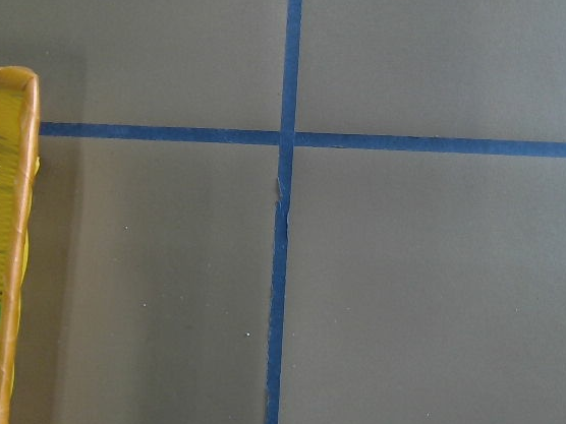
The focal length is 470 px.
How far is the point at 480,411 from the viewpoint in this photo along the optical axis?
321mm

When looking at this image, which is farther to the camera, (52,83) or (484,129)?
(52,83)

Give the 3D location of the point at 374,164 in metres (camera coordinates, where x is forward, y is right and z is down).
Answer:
(0.330, 0.064, -0.034)

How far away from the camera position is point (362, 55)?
0.332 metres

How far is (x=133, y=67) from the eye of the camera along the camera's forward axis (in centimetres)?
34.5

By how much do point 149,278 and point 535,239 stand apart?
0.273 meters

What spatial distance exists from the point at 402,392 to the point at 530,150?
190mm

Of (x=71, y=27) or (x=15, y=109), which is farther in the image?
(x=71, y=27)

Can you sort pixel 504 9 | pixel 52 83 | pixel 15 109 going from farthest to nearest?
1. pixel 52 83
2. pixel 504 9
3. pixel 15 109

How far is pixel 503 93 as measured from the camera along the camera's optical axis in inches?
12.72

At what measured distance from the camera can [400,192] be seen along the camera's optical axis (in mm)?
328

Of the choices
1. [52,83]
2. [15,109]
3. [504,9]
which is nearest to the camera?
[15,109]

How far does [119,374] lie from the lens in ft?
1.116

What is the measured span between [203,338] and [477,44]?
0.283 metres

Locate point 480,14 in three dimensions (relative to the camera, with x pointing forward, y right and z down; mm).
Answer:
(325, 138, -138)

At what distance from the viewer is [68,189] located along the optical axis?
1.131 feet

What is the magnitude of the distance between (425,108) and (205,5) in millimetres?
174

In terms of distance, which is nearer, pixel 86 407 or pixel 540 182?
pixel 540 182

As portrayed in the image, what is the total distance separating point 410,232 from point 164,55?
0.713 ft

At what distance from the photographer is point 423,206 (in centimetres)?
32.7

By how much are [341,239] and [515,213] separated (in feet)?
0.398

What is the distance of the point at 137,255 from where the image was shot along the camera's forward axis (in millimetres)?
341

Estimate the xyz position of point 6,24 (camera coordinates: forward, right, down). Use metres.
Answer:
(0.354, -0.205, -0.139)
